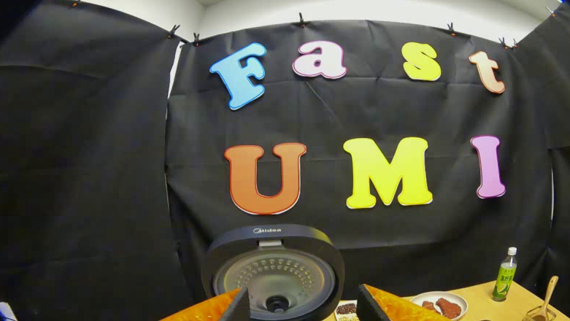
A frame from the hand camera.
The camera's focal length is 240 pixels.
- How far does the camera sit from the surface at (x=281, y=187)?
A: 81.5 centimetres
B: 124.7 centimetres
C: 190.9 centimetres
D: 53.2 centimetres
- A
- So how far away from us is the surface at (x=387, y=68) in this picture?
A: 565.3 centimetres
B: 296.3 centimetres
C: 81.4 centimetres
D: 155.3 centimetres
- C
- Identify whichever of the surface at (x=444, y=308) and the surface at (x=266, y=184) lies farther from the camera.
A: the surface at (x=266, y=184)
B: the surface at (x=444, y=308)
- A
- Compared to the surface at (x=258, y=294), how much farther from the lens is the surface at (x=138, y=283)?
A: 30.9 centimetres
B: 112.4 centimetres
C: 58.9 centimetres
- A
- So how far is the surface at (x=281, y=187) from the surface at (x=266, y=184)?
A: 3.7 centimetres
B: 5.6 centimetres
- B
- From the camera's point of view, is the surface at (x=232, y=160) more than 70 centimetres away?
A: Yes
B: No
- A
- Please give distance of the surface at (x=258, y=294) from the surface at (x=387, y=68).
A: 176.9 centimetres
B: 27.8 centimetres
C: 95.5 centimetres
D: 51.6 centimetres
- C
